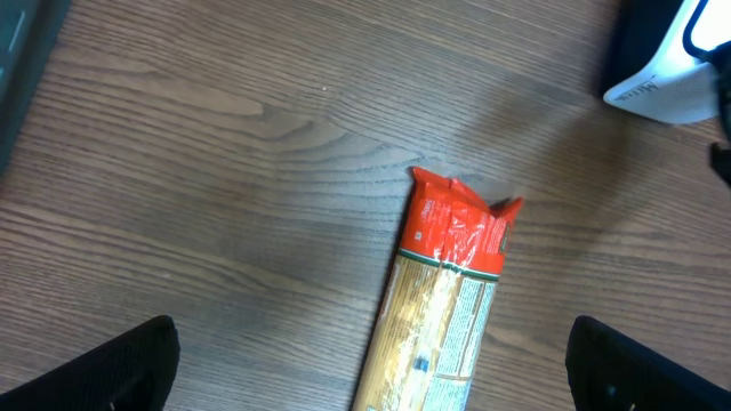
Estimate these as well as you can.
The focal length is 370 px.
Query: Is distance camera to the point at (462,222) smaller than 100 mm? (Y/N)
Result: N
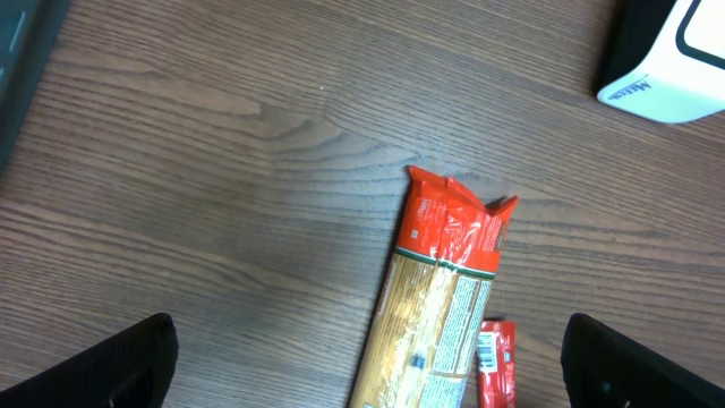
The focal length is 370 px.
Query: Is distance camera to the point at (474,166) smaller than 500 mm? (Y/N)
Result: Y
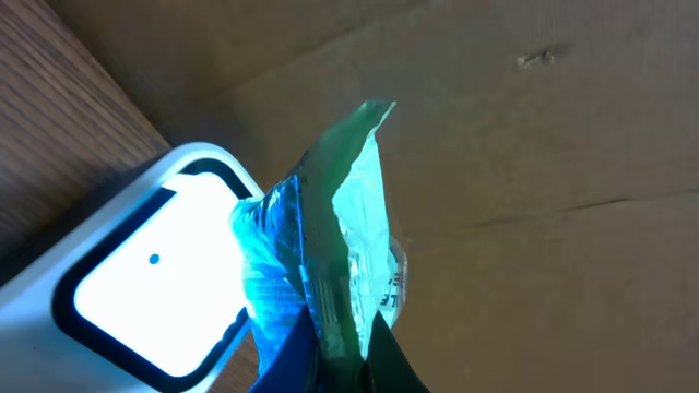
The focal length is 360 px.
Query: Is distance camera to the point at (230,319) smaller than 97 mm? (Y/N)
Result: N
